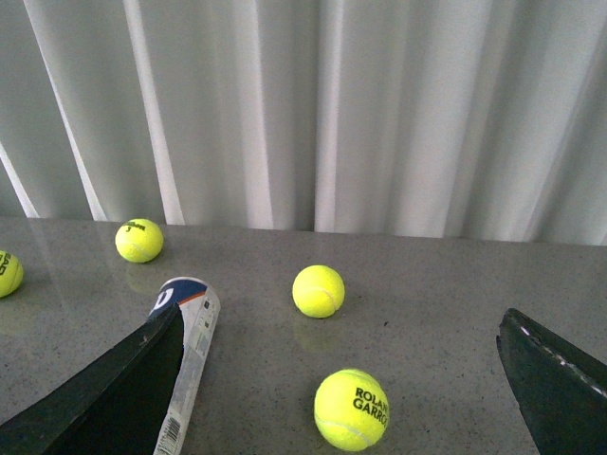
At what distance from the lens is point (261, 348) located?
455 millimetres

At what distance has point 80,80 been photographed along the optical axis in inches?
23.04

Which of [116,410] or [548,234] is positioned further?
[548,234]

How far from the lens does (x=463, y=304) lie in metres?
0.531

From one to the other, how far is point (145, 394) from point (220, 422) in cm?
33.0

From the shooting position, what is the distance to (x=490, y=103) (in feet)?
1.947

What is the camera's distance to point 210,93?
61.0cm

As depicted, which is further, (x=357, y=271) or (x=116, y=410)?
(x=357, y=271)

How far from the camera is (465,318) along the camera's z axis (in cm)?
50.8

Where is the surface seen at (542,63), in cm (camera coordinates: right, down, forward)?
(34.4, -24.3, 53.9)

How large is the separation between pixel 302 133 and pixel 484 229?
0.388 meters

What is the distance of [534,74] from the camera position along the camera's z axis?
0.552 m

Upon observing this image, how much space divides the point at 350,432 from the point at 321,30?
510 millimetres

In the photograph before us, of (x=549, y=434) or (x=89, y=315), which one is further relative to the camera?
(x=89, y=315)

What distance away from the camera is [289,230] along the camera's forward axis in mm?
716

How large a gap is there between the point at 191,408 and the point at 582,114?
2.226 feet

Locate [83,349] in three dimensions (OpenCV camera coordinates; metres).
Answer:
(-0.264, 0.141, 0.450)

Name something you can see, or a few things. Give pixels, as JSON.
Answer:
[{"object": "tennis can", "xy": [187, 353]}]
